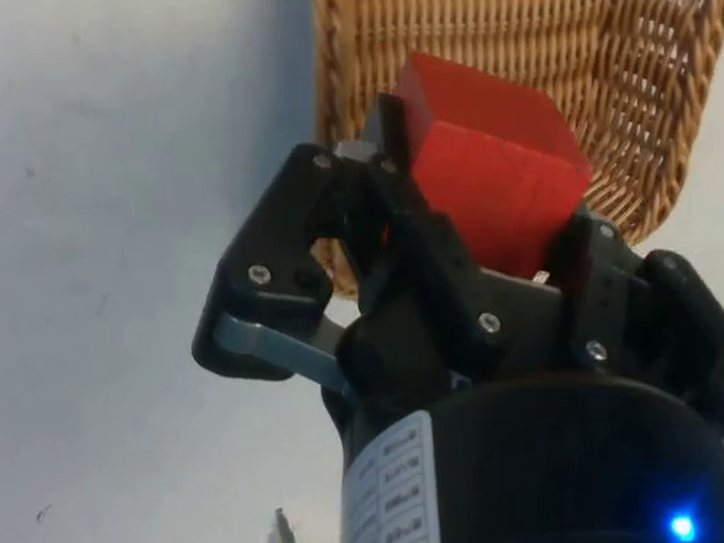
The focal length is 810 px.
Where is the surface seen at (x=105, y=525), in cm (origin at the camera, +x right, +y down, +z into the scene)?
(-17.0, 16.8, 54.1)

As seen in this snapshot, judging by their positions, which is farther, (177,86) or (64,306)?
(64,306)

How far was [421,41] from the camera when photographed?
37.3cm

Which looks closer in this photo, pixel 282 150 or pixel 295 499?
pixel 282 150

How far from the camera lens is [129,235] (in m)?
0.42

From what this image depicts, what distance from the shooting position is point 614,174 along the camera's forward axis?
0.43 meters

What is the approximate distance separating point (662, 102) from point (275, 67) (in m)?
0.18

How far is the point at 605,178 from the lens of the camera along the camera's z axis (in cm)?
43.2

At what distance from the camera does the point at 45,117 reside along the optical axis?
0.37m

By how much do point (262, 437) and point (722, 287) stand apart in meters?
0.32

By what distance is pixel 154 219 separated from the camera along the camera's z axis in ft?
1.36

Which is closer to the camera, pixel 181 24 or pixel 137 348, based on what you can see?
pixel 181 24

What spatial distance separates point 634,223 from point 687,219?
10.1 cm

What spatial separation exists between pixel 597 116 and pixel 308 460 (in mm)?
294

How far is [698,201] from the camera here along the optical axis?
496 mm

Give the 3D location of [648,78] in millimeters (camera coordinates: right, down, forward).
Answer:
(138, -92, 390)

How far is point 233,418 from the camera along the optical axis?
51.3 centimetres
